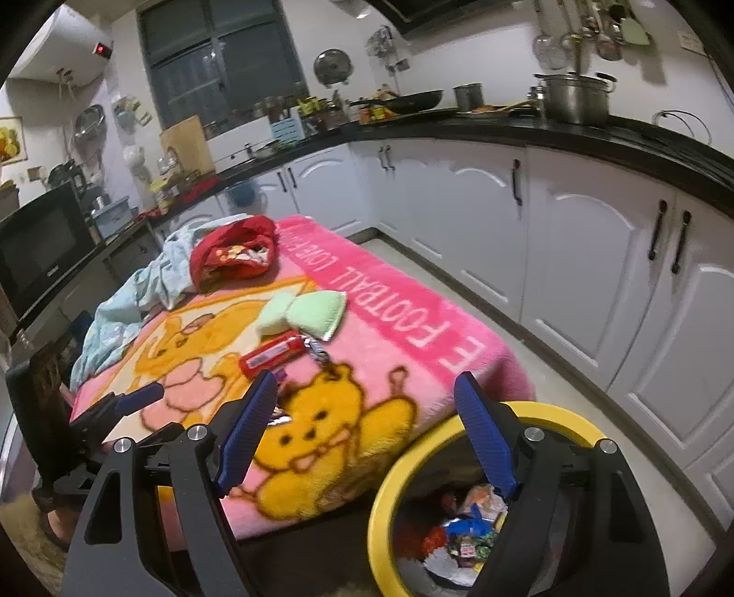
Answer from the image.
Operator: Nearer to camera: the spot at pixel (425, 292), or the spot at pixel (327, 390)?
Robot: The spot at pixel (327, 390)
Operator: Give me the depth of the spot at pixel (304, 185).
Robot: About 1.532 meters
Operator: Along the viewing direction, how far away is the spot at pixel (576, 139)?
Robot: About 0.388 meters
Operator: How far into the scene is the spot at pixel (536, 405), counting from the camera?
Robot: About 0.262 meters
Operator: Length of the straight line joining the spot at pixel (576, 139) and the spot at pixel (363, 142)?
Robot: About 1.183 meters
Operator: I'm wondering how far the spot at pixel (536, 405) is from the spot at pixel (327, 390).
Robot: About 0.239 meters
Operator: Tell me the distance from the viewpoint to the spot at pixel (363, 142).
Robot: About 1.359 meters
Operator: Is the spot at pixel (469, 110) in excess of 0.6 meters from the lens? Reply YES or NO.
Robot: YES
